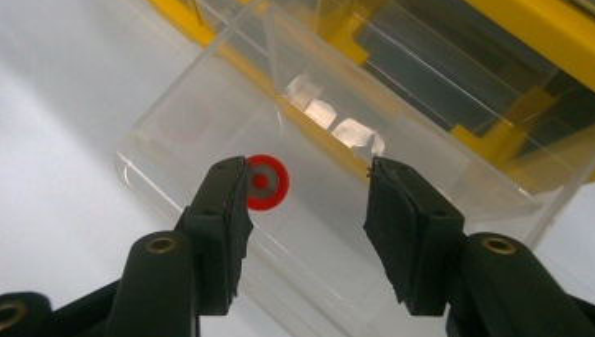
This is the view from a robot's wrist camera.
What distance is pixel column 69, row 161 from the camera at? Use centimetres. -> ~30.5 centimetres
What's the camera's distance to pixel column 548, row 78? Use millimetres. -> ~197 millimetres
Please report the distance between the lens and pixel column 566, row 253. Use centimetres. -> ~30.5 centimetres
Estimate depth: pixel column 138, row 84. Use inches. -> ~12.8 inches
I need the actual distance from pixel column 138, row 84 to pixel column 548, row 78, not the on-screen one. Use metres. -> ~0.311 metres
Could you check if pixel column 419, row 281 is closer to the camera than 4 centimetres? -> no
